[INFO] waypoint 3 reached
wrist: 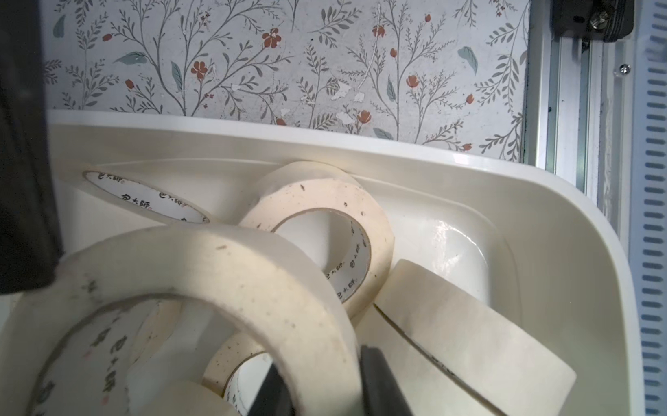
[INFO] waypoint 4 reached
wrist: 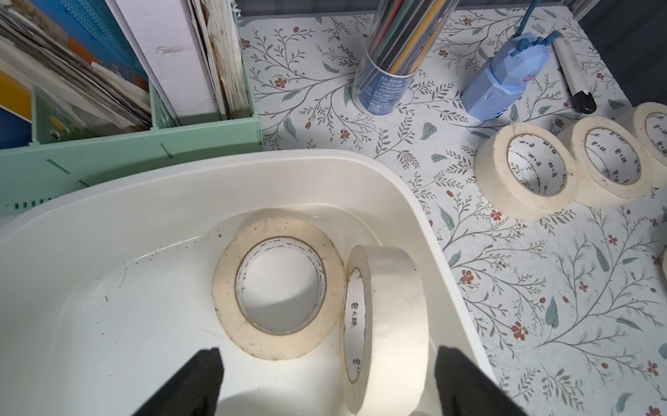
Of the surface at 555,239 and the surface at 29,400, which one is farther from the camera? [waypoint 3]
It's the surface at 555,239.
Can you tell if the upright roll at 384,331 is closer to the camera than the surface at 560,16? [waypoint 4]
yes
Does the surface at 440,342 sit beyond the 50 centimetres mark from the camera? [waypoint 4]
no
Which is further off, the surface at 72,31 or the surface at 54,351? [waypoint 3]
The surface at 72,31 is the more distant one.
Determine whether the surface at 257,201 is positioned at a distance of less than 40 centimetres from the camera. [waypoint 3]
yes
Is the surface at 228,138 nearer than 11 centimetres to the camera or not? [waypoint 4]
no
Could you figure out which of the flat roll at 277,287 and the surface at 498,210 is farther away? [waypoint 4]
the surface at 498,210
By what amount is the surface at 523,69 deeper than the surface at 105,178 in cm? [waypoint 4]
Around 8.5 centimetres deeper.
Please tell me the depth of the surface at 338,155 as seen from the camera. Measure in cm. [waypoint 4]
The depth is 23.3 centimetres.
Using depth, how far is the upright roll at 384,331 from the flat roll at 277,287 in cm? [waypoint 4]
My estimate is 13.7 centimetres.
